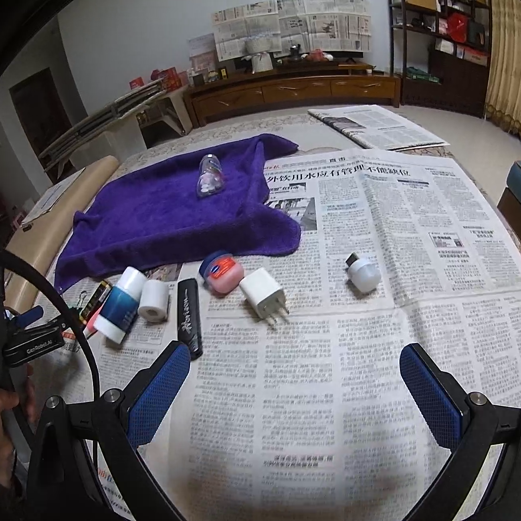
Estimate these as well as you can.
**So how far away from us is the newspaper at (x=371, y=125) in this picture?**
42.7 cm

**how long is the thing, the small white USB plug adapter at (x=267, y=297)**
3.8 cm

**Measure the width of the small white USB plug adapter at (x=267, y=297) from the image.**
2.7 cm

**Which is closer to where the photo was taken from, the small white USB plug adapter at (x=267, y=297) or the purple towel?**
the small white USB plug adapter

